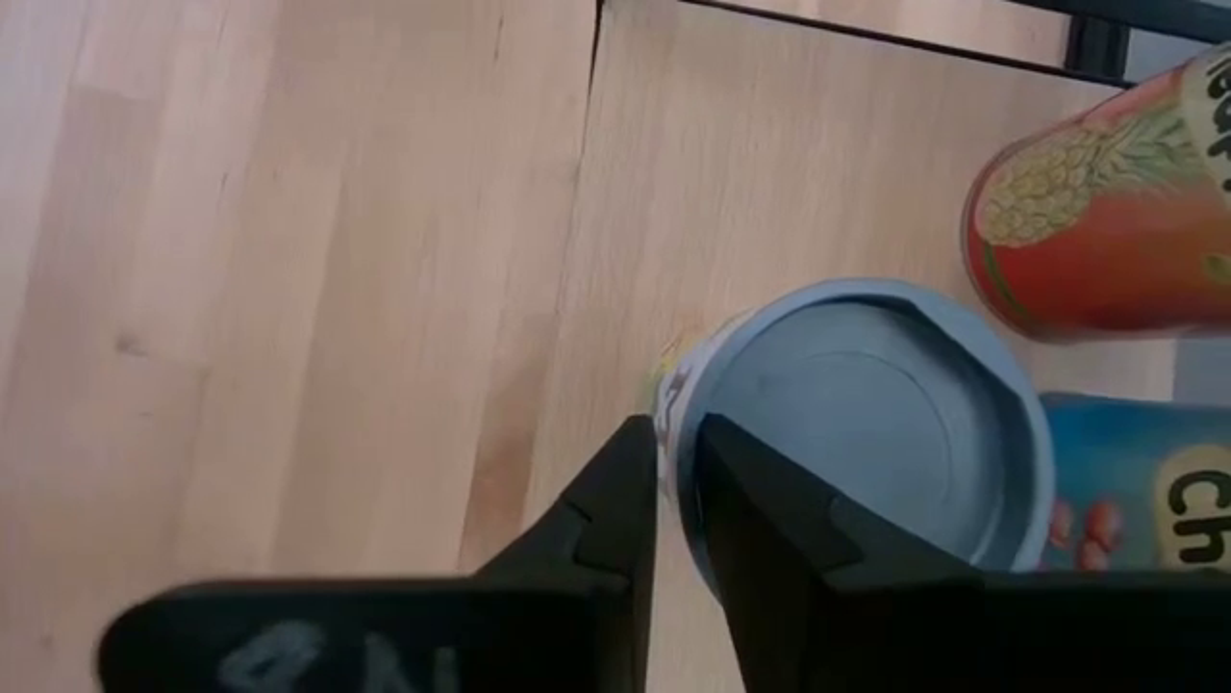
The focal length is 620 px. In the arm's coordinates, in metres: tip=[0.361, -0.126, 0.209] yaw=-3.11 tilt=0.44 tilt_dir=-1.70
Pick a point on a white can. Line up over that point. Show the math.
White can: at (876, 453)
Spot straight below the gripper: (602, 414)
Error right in the picture ≈ 0.031 m
Error up in the picture ≈ 0.001 m
Picture right, in the arm's axes = (cos(yaw), sin(yaw)) = (cos(-3.11), sin(-3.11)) = (-1.000, -0.032)
Picture up, in the arm's axes = (-sin(yaw), cos(yaw)) = (0.032, -1.000)
Move = error right · picture right + error up · picture up = 0.031 · (-1.000, -0.032) + 0.001 · (0.032, -1.000) = (-0.031, -0.002) m
Goal = tip + move = (0.361, -0.126) + (-0.031, -0.002) = (0.330, -0.128) m
Distance to move = √((-0.031)² + (-0.002)²) = 0.031 m
Lined up to begin with (within 0.02 m)? 0.031 ≥ 0.02, so no
